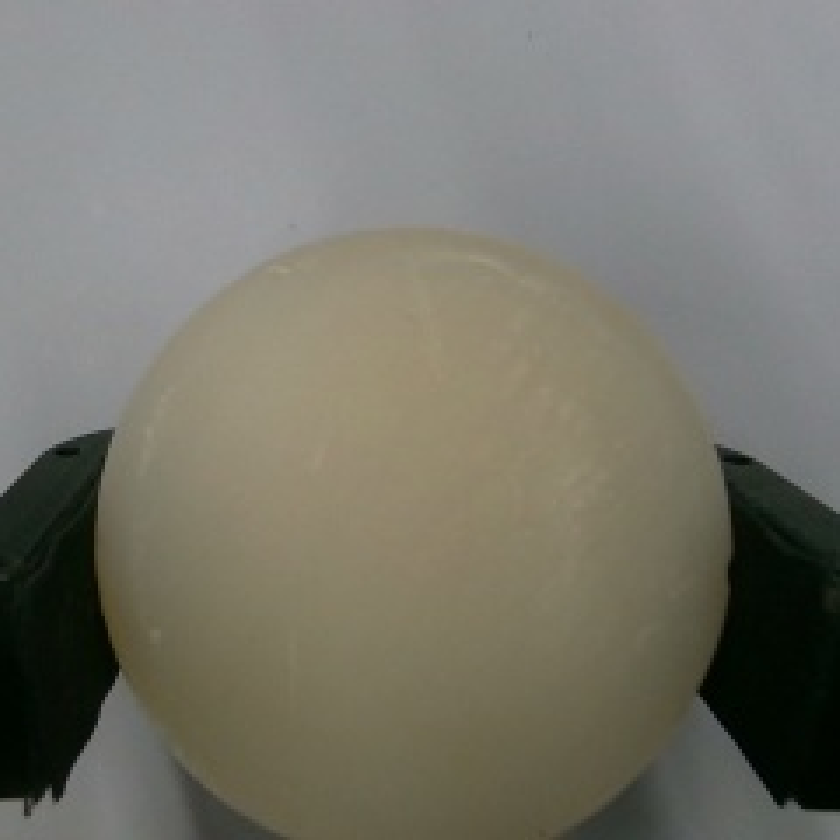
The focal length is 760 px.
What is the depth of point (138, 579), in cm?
7.3
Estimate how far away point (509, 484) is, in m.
0.068
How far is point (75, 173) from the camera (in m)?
0.119
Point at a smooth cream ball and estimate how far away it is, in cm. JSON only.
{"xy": [414, 537], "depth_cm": 6.8}
